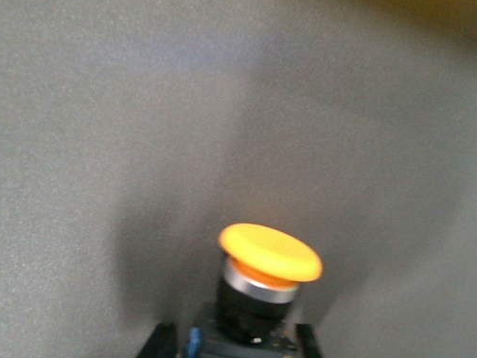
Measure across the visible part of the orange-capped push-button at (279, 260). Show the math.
True size ~ 3.9 cm
Endpoints: (219, 235), (319, 277)
Apparent size = sqrt((319 - 219)**2 + (277 - 235)**2) = 108 px
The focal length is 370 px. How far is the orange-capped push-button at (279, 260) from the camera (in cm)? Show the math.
Depth = focal length * true size / apparent size = 370 * 3.9 / 108 = 13.4 cm
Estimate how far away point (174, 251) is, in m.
0.149
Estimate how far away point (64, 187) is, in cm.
13.5
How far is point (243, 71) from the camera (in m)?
0.139
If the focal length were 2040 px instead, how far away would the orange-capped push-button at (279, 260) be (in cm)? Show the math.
Depth = focal length * true size / apparent size = 2040 * 3.9 / 108 = 73.7 cm
